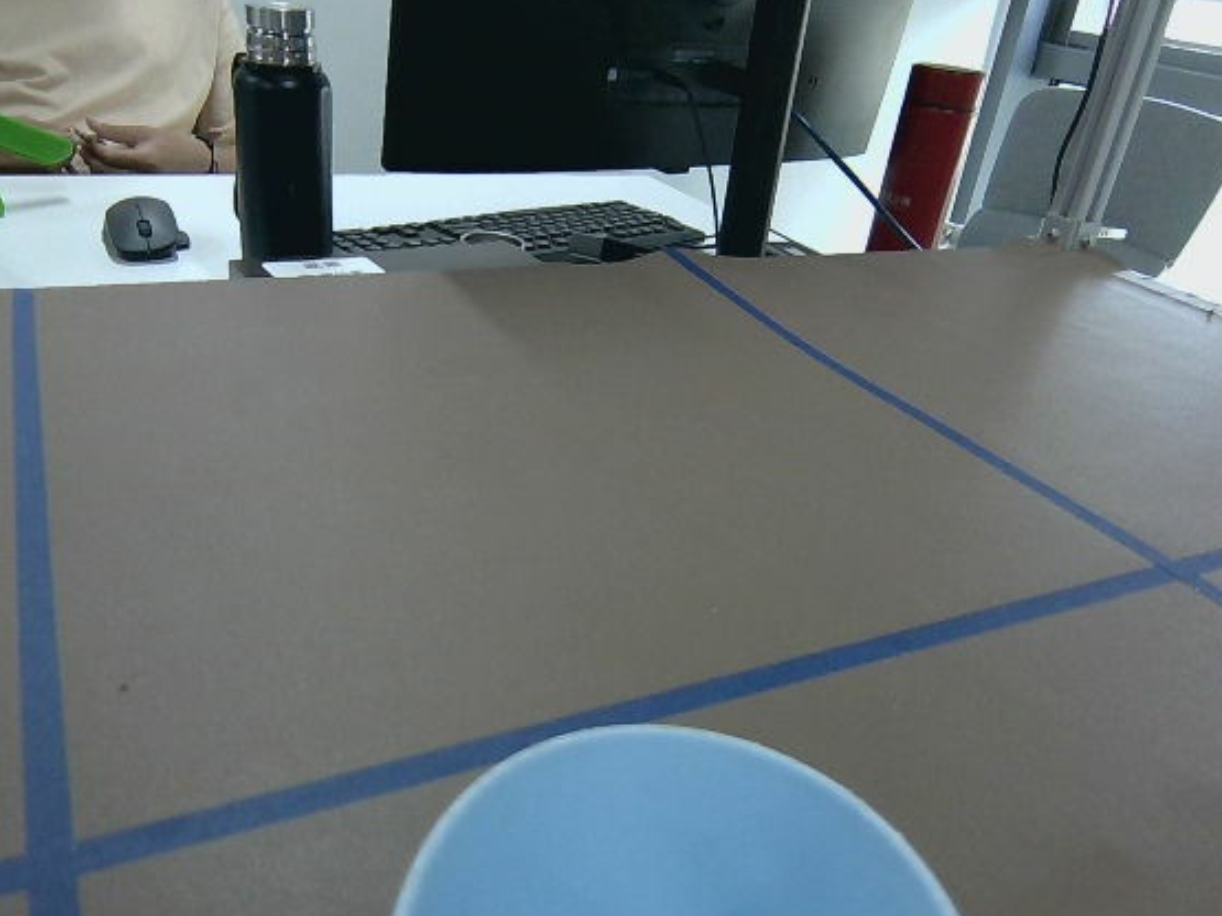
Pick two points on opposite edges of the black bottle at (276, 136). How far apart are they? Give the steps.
True size ≈ 6.8 cm
Edges: (237, 137), (332, 135)
Apparent size = √((332 − 237)² + (137 − 135)²) = 95 px
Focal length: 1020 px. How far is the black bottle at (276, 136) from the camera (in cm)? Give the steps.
Depth = focal length × true size / apparent size = 1020 × 6.8 / 95 = 73.0 cm
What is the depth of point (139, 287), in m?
0.556
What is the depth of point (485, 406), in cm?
47.2
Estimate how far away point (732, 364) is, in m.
0.551
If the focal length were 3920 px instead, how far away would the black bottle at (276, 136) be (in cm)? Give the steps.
Depth = focal length × true size / apparent size = 3920 × 6.8 / 95 = 280.6 cm
